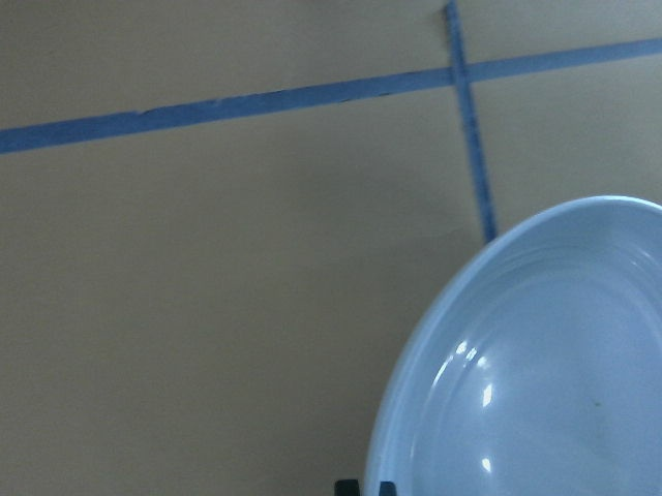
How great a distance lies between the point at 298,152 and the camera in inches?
9.84

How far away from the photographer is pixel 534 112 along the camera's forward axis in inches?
11.58

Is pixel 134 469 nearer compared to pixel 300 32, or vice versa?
pixel 134 469

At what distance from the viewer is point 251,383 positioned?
9.41 inches

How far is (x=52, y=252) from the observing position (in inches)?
8.32

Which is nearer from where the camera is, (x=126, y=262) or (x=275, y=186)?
(x=126, y=262)

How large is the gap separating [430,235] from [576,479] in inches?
5.34

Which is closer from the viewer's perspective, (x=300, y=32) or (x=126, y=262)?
(x=126, y=262)

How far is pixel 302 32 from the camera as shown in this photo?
0.254m

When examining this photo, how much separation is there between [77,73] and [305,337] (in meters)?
0.165

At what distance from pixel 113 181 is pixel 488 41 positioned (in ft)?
0.744

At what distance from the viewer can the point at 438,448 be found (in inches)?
7.20

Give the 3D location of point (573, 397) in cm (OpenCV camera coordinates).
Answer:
(10.4, 6.3, 20.7)

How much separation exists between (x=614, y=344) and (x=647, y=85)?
0.214 metres

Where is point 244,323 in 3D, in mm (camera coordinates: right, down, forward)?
(-43, 36, 239)

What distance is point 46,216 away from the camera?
0.211 m

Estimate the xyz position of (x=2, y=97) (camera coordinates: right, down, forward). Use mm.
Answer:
(-142, -66, 207)

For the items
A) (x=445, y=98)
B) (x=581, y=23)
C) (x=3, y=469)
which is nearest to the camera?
(x=3, y=469)

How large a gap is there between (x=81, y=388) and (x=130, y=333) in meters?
0.031

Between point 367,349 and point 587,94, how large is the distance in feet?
0.711

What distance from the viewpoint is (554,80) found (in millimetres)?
300

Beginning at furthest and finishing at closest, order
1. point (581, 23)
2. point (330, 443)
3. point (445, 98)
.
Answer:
point (581, 23) > point (445, 98) > point (330, 443)

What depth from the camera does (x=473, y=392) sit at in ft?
0.631
